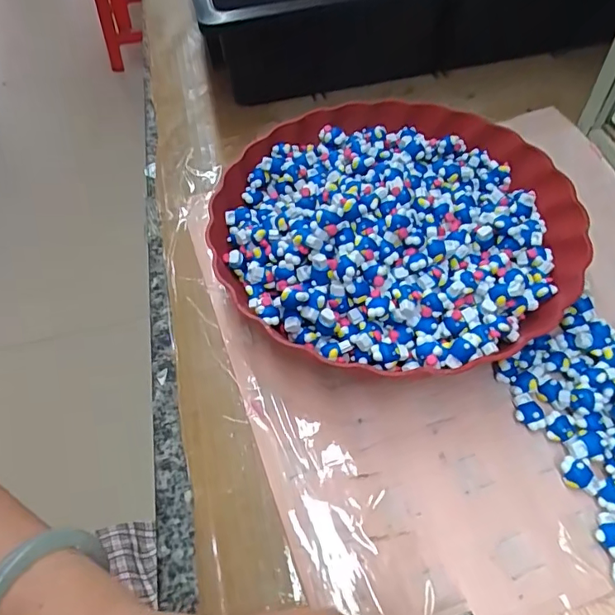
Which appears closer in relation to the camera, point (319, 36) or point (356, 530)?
point (356, 530)

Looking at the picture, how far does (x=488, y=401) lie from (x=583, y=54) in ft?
1.352

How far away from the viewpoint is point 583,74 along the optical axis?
1.696 ft

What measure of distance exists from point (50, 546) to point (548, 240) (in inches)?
13.60

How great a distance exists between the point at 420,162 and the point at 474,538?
0.872 ft

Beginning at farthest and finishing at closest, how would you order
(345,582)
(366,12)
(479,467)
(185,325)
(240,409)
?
1. (366,12)
2. (185,325)
3. (240,409)
4. (479,467)
5. (345,582)

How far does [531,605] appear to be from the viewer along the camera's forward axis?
9.74 inches

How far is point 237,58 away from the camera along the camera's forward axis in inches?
20.09

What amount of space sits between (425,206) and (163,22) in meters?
0.448

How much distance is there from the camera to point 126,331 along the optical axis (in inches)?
56.09

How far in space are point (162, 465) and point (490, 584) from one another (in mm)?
192

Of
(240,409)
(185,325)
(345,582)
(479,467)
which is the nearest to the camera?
(345,582)

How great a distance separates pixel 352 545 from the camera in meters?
0.267

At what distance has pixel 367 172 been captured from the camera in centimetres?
37.0

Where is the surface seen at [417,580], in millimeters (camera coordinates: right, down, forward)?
(56, 138, 257)

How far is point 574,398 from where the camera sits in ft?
0.965

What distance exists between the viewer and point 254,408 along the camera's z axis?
31.8 cm

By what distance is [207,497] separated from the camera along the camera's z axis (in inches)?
11.50

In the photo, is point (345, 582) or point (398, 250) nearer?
point (345, 582)

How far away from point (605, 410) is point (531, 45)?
18.05 inches

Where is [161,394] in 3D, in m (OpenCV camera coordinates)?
(-0.096, 0.057, 0.334)

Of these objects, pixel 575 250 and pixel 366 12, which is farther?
pixel 366 12

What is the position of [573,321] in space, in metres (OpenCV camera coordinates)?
(0.174, 0.009, 0.333)
